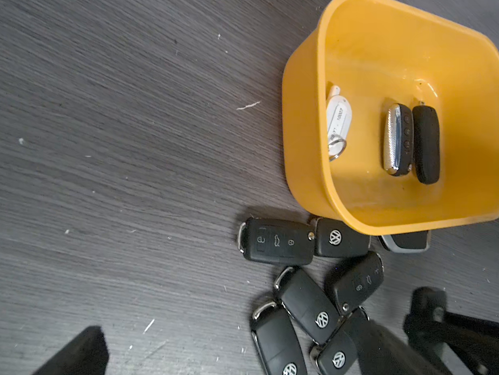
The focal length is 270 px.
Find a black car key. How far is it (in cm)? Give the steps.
Position in the image: (277, 344)
Opposite edges: (259, 356), (298, 341)
Apparent size = √((298 − 259)² + (356 − 341)²) = 42 px
Real size ≈ 3.4 cm
Depth = focal length × real size ÷ apparent size = 270 × 3.4 ÷ 42 = 21.9 cm
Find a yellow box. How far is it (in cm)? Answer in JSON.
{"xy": [380, 48], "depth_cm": 26.5}
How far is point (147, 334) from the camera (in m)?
0.19
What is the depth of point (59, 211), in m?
0.17
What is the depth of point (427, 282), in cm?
31.0
